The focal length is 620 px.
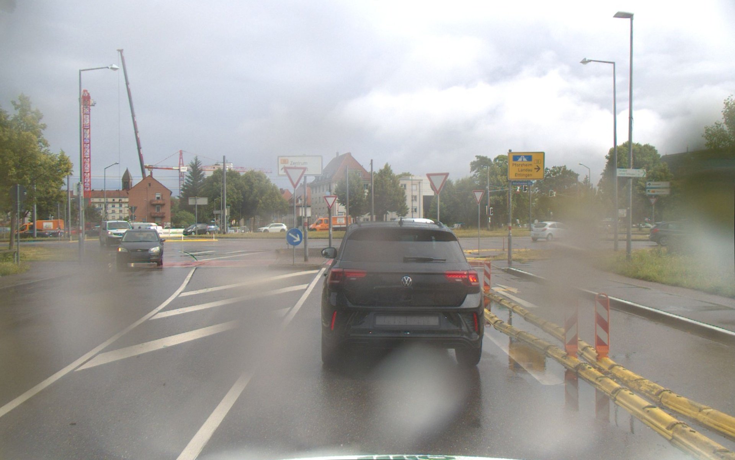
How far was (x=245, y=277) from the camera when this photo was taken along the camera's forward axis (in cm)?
1844

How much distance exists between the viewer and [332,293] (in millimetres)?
6248

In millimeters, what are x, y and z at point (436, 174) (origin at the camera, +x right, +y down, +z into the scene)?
(2188, -1715, 21427)

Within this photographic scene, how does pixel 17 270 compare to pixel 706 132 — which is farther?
pixel 706 132

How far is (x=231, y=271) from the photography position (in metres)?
20.9

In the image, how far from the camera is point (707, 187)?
24723mm

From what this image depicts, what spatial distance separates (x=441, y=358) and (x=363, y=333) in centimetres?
83

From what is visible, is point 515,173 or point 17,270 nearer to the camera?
point 17,270

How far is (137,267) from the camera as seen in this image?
25.0 meters

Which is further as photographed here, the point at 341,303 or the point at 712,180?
the point at 712,180

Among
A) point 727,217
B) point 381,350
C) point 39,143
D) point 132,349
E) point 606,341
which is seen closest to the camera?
point 381,350

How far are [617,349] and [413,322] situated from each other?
2.48 m

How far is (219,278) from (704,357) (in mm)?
14299

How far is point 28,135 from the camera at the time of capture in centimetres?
3418

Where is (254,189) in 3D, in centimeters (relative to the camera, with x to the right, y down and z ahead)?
(-480, -142, 2493)

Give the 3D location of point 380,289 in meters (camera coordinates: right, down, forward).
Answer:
(0.07, 0.61, 6.21)

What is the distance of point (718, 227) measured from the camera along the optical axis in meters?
23.7

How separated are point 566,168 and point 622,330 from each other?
63.0 ft

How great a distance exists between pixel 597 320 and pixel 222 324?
18.2 ft

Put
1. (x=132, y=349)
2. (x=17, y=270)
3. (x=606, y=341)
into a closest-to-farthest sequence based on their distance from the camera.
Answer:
(x=606, y=341), (x=132, y=349), (x=17, y=270)

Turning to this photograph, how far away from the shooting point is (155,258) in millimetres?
25480

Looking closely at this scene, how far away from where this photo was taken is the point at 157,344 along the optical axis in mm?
8180

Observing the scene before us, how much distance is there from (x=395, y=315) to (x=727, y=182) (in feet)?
76.6
